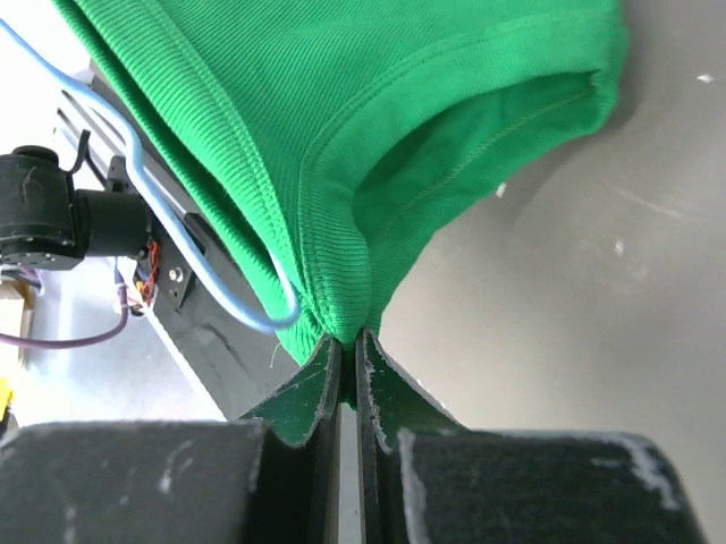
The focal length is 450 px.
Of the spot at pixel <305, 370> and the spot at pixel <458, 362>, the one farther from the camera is the spot at pixel <458, 362>.
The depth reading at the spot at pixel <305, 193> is 13.4 centimeters.
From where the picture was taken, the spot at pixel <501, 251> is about 22.8 centimeters away.
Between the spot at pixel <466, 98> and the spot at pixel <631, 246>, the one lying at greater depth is the spot at pixel <631, 246>.
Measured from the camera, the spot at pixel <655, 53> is 18.3 centimeters away.
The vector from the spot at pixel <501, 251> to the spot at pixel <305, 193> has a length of 13.0 centimeters.
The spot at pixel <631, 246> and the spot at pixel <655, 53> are 8.0 centimeters apart.
